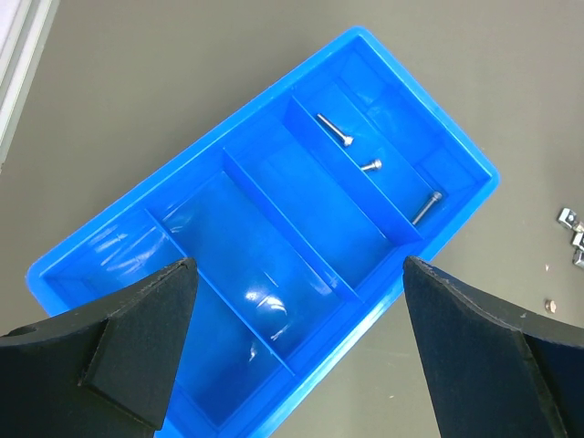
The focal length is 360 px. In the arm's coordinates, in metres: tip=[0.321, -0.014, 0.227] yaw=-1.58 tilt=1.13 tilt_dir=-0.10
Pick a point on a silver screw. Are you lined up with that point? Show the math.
Silver screw: pixel (348, 140)
Spot straight below the gripper: (259, 291)
Gap right in the image ≈ 0.089 m
Gap up in the image ≈ 0.159 m
Image right, in the arm's axes = (cos(yaw), sin(yaw)) = (cos(-1.58), sin(-1.58)) = (-0.009, -1.000)
Image up, in the arm's axes = (-sin(yaw), cos(yaw)) = (1.000, -0.009)
Move = gap right × image right + gap up × image up = 0.089 × (-0.009, -1.000) + 0.159 × (1.000, -0.009) = (0.158, -0.090) m
Target = tip + move = (0.321, -0.014) + (0.158, -0.090) = (0.479, -0.104) m
Distance to move = √(0.158² + (-0.090)²) = 0.182 m
Lined up (within 0.02 m)? 0.182 ≥ 0.02, so no
